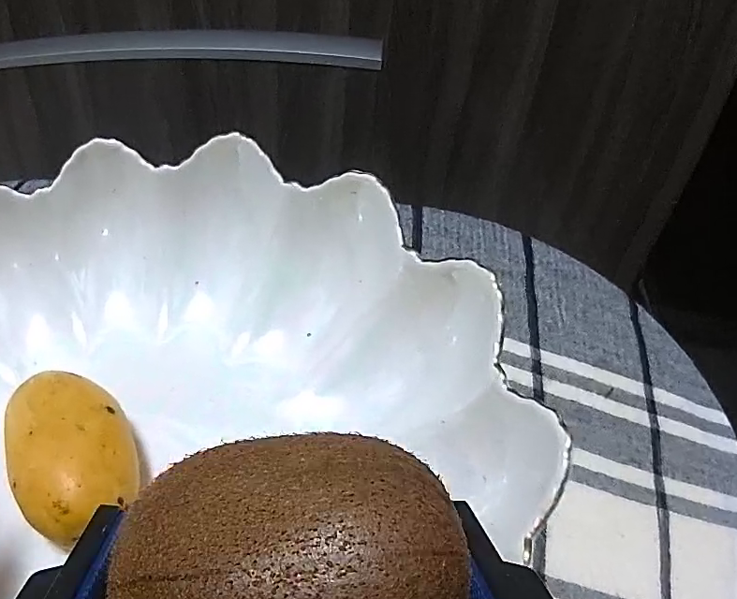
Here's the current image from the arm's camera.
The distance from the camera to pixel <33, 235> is 23 centimetres.
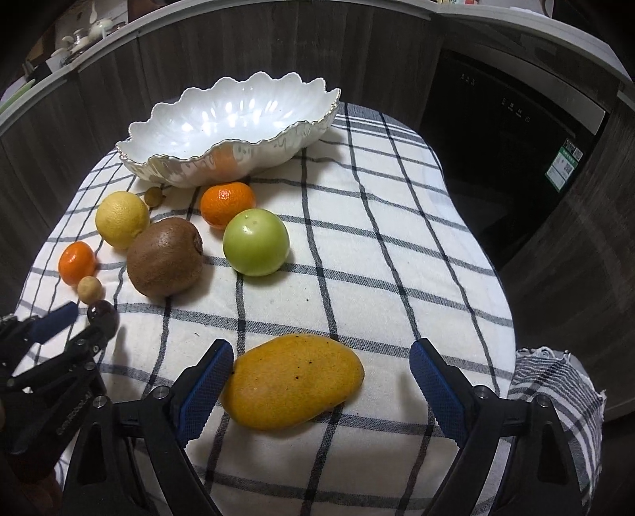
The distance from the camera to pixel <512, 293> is 36 centimetres.
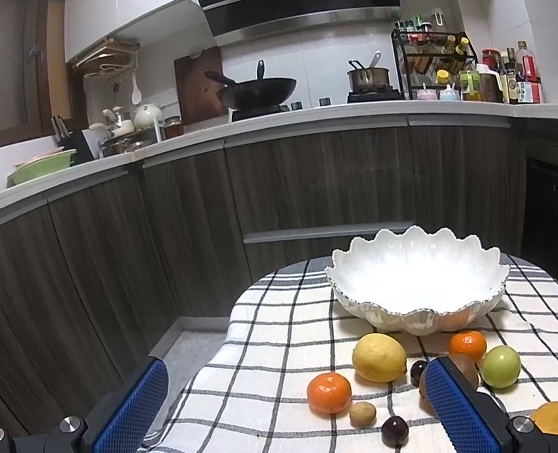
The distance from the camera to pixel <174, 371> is 108 centimetres.
